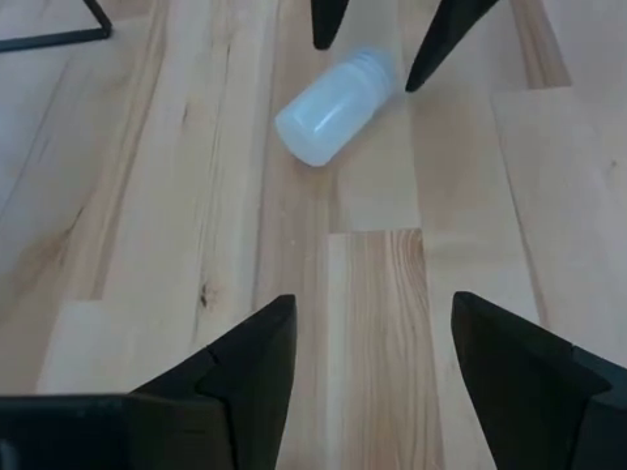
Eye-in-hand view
depth of the surface at (578, 229)
Answer in inches. Answer: 7.2
How far into the scene is the surface at (335, 114), counting from the camera, in inches? Answer: 8.1
Judging by depth only, is the surface at (207, 353) nearer to the viewer than the surface at (3, 43)? (yes/no) Answer: Yes
Of the surface at (316, 129) and the surface at (184, 63), which has the smaller depth? Answer: surface at (316, 129)
Need depth of the surface at (307, 328) from the camera. Answer in inches. Answer: 7.2
